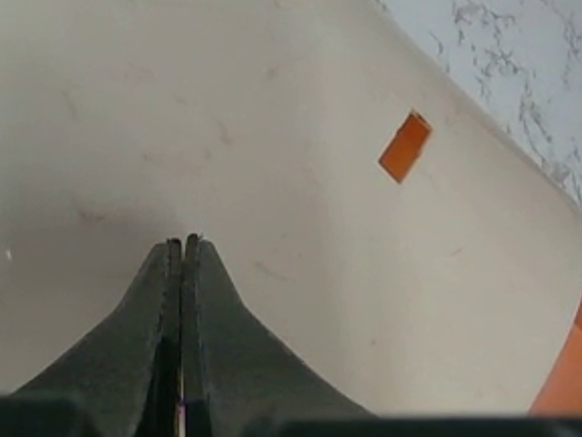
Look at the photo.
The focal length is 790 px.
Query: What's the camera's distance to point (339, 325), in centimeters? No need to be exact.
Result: Approximately 16 cm.
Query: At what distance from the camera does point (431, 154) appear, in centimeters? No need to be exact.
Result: Approximately 19 cm.
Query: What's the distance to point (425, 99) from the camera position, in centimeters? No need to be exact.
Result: Approximately 19 cm.
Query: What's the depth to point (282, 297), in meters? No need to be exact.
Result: Approximately 0.16 m.
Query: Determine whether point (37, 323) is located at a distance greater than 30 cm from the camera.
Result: No.
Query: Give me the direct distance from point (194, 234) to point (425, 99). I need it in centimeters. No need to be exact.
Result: Approximately 7 cm.
